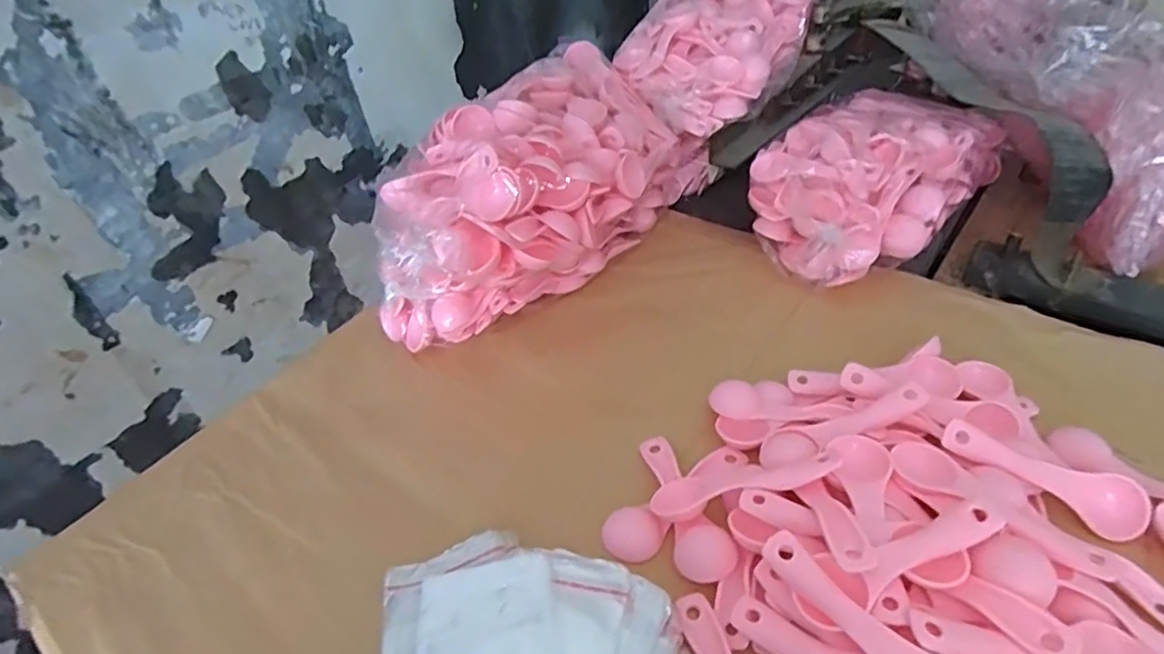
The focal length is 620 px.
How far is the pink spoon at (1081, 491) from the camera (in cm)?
36.2
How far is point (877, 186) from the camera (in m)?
0.551
